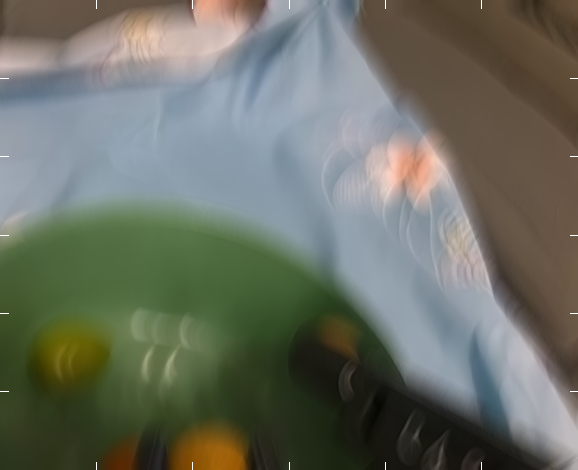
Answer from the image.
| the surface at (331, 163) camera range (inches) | 22.4 |
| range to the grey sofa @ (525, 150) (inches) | 25.1 |
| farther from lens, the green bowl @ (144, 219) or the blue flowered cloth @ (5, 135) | blue flowered cloth |
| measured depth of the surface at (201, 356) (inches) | 9.0 |
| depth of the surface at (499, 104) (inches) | 26.3 |
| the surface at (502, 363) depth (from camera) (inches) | 15.7 |
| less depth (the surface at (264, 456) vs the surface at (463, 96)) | surface at (264, 456) |
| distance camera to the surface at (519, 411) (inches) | 13.8 |
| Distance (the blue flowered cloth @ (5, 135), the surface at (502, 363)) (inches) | 21.4 |
